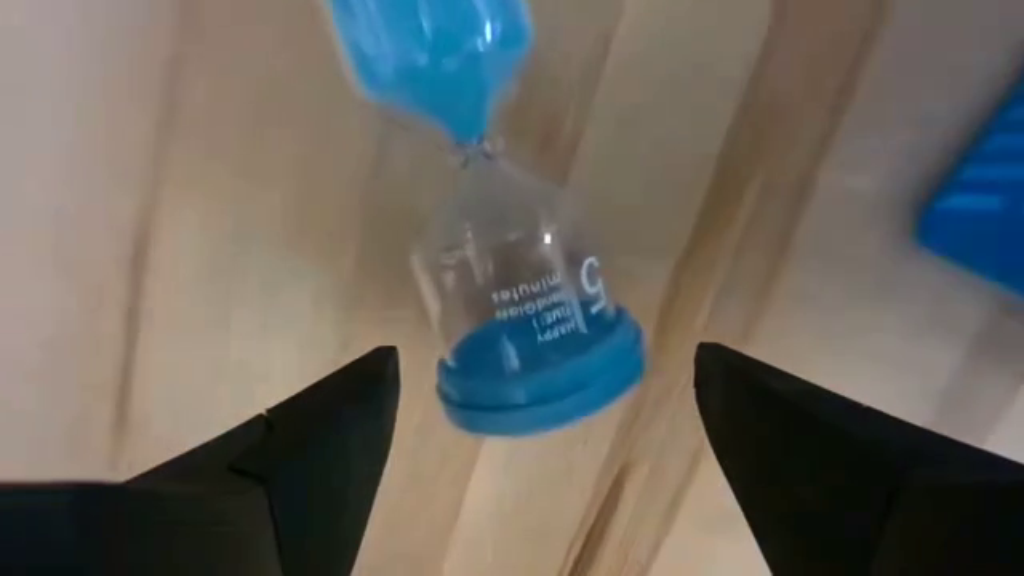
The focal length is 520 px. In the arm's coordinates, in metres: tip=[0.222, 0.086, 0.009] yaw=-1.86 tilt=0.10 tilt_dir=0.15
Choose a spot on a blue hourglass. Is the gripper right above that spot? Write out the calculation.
Blue hourglass: pixel (504, 274)
Going straight down, the gripper lands at: (559, 372)
Error right in the picture ≈ -0.011 m
Error up in the picture ≈ 0.021 m
Picture right, in the arm's axes = (cos(yaw), sin(yaw)) = (cos(-1.86), sin(-1.86)) = (-0.285, -0.958)
Picture up, in the arm's axes = (-sin(yaw), cos(yaw)) = (0.958, -0.285)
Move = error right · picture right + error up · picture up = -0.011 · (-0.285, -0.958) + 0.021 · (0.958, -0.285) = (0.023, 0.005) m
Goal = tip + move = (0.222, 0.086) + (0.023, 0.005) = (0.245, 0.091) m
Length of the move = √(0.023² + 0.005²) = 0.024 m
Lined up (within 0.02 m)? 0.024 ≥ 0.02, so no
